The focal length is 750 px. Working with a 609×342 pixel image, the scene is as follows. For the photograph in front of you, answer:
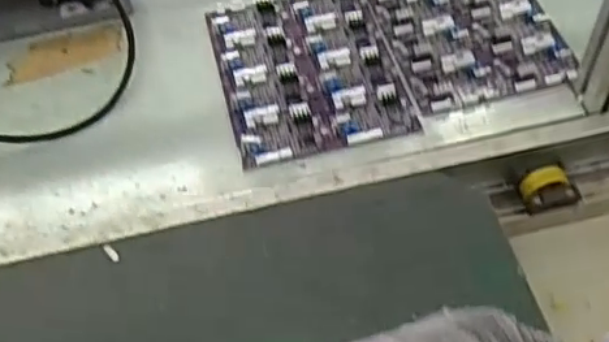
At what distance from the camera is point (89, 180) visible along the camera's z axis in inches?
29.46

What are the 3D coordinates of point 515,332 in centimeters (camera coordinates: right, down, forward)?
(10.3, 7.8, 36.1)

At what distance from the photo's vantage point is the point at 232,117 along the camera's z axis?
2.563ft

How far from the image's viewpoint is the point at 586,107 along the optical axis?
0.77 meters

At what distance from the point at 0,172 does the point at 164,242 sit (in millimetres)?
209

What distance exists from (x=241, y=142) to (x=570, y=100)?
0.35 m

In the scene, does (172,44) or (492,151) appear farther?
(172,44)

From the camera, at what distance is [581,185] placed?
2.599 ft

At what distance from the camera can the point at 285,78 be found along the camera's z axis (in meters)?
0.81

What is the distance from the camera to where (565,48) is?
0.81m

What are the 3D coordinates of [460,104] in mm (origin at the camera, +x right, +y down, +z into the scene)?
(163, -69, 775)

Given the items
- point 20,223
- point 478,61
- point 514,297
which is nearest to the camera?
point 514,297

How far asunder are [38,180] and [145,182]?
4.37 inches

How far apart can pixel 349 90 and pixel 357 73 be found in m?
0.03

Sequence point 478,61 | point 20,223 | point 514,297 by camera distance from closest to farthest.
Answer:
point 514,297, point 20,223, point 478,61

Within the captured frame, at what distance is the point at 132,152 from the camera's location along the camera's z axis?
76.5 centimetres

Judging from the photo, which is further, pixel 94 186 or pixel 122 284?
pixel 94 186

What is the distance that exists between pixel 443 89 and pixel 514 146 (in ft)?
0.31

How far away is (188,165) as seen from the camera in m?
0.75

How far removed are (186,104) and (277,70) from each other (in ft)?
0.35

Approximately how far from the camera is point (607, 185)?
0.77 metres

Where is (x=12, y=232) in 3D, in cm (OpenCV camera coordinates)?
(-27.6, 5.8, 71.2)

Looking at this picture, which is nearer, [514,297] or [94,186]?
[514,297]
